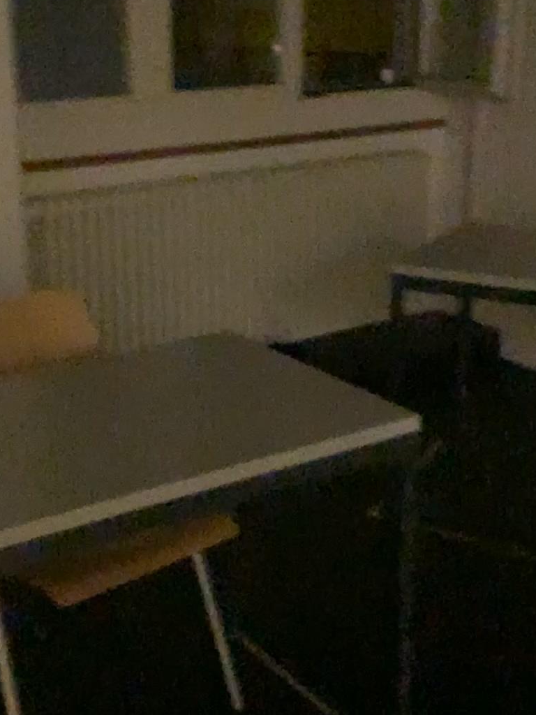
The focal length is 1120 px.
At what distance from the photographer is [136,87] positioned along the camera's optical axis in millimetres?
3623

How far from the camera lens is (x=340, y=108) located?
4115 millimetres

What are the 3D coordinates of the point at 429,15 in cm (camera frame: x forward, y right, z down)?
(429, 62, -132)

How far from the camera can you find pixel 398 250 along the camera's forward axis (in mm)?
4216

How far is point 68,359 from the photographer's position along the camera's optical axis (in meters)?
2.29

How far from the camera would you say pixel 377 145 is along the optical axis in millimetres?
4204

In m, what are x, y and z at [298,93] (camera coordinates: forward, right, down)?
(4.04, 0.11, -0.96)

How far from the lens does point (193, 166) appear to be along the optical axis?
3.68 m

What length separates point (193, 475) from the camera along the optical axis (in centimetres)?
170

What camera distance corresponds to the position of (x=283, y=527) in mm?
3070

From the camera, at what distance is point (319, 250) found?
13.3 feet
